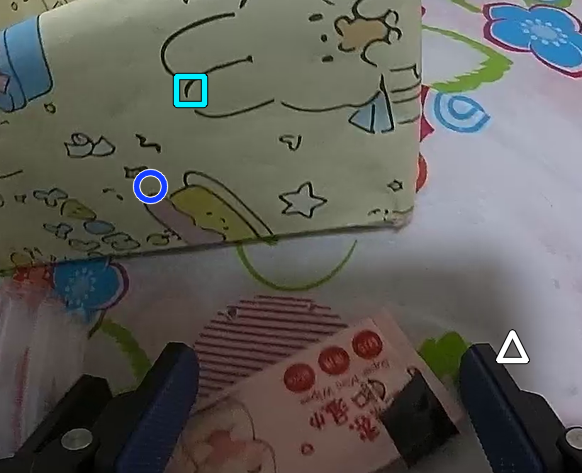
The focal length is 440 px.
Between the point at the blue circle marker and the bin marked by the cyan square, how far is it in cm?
About 3.7 centimeters.
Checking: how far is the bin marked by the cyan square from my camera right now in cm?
It's 9.3 centimeters away.
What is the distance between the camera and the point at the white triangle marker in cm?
Depth: 11.6 centimeters.
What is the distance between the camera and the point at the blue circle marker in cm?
12.0 centimeters, roughly.
